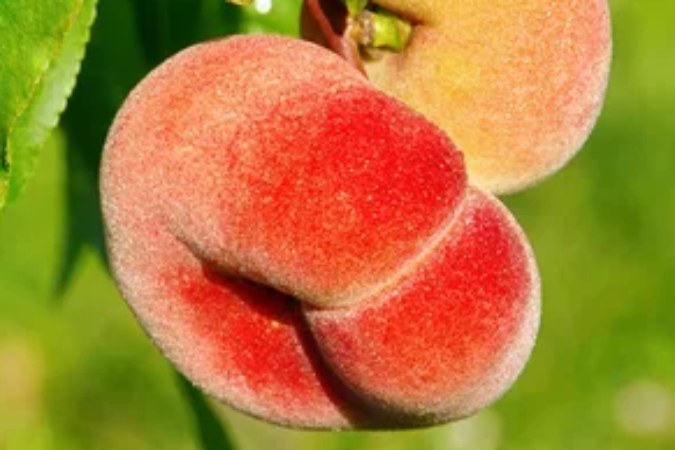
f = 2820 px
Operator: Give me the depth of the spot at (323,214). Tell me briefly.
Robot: The scene depth at the spot at (323,214) is 399 mm.
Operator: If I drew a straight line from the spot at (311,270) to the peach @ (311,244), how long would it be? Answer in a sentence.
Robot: The peach @ (311,244) lies at a distance from the spot at (311,270) of about 4 mm.
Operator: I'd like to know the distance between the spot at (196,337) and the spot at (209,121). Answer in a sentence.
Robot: Going straight from the spot at (196,337) to the spot at (209,121) covers 36 mm.
